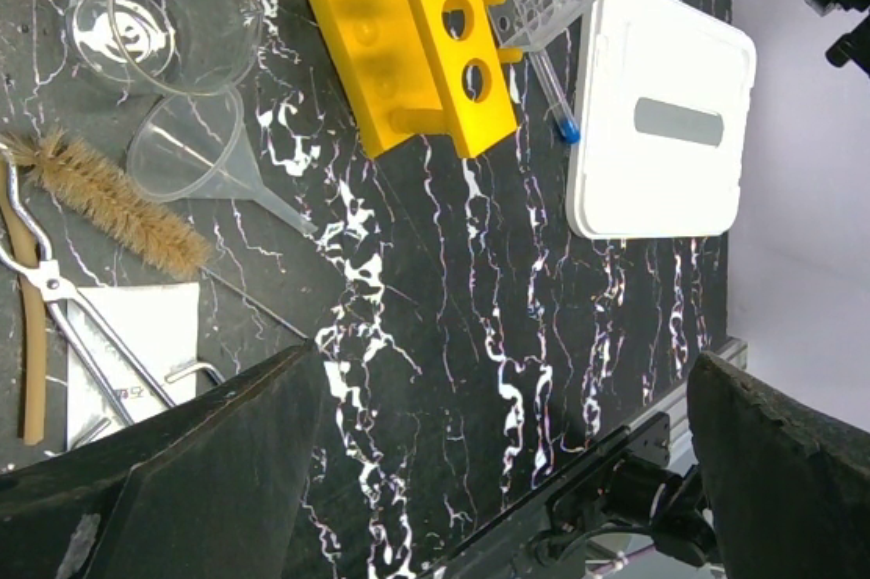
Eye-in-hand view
1. Depth of the funnel at (188, 157) from the viewer in inches? Return JSON.
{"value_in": 13.1}
2. I'd like to know the width of the brush. In inches, please. Return JSON.
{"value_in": 1.0}
